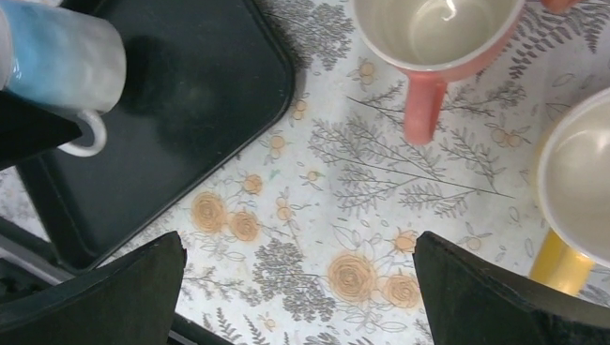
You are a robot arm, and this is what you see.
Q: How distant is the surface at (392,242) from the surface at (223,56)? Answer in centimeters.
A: approx. 21.5 centimeters
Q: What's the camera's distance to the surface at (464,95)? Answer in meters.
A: approx. 0.285 meters
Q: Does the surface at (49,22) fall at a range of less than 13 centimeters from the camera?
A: no
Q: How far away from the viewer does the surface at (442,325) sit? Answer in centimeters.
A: approx. 11.9 centimeters
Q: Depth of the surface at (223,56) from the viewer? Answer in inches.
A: approx. 14.2 inches
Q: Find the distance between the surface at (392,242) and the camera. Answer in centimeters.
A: approx. 31.1 centimeters
